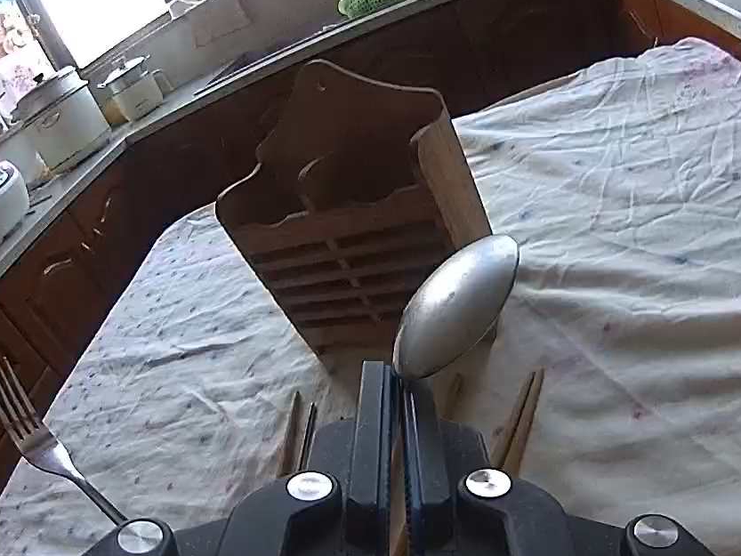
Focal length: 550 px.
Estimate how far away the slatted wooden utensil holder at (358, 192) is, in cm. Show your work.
Actual span ≈ 16.0 cm
Edge pixels: (269, 290), (442, 98)
Span in pixels = √((442 − 269)² + (290 − 98)²) = 258 px
Depth = focal length × actual span ÷ span in pixels = 550 × 16.0 ÷ 258 = 34.1 cm
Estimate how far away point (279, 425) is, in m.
0.331
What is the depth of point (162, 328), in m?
0.502
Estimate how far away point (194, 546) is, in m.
0.069
